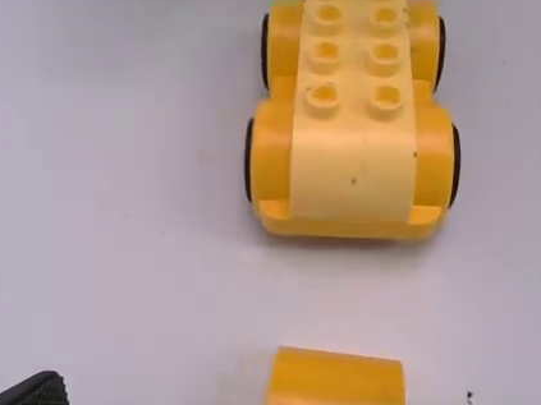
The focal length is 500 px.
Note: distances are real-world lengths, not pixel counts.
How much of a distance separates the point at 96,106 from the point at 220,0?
0.072 metres

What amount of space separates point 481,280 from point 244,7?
0.148 m

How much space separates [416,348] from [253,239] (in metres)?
0.058

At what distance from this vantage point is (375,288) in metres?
0.145

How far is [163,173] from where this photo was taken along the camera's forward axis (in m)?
0.173

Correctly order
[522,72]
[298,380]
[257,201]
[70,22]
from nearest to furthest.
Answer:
[298,380]
[257,201]
[522,72]
[70,22]

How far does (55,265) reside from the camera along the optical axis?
0.158m

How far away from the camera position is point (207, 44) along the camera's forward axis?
204 mm

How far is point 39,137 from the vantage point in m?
0.186

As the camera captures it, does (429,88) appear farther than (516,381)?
Yes

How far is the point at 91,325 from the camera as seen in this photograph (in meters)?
0.147

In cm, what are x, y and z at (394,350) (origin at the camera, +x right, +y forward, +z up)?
(3.4, 13.5, -4.1)

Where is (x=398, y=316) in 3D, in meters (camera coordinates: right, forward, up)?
(0.037, 0.140, -0.033)

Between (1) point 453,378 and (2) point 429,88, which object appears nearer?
(1) point 453,378

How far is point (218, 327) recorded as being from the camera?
14.3cm

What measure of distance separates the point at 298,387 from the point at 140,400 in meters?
0.048

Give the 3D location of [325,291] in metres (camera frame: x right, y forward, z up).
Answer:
(0.016, 0.146, -0.026)

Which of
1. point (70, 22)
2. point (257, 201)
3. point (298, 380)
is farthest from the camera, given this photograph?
point (70, 22)

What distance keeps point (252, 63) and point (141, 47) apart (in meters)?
0.046

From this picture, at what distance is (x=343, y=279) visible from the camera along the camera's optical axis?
0.147 m

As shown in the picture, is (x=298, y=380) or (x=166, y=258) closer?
(x=298, y=380)

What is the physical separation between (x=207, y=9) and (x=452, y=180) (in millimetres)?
135

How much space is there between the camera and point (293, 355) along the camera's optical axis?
122mm
